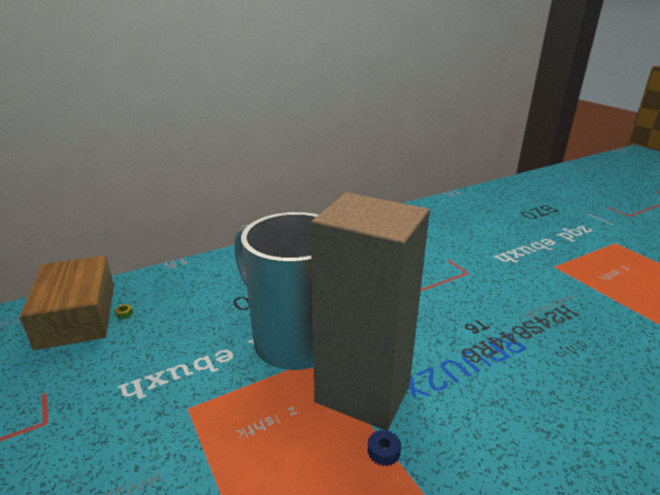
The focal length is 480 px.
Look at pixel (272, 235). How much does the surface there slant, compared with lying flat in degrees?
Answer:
89
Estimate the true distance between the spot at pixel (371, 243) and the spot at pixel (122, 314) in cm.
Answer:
26.8
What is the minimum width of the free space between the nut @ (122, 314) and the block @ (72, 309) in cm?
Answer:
0.5
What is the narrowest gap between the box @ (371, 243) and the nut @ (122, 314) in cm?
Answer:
19.2
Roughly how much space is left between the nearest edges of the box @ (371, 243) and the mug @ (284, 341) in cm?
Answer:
0.9
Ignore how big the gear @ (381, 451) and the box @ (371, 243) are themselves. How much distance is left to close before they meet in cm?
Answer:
0.5
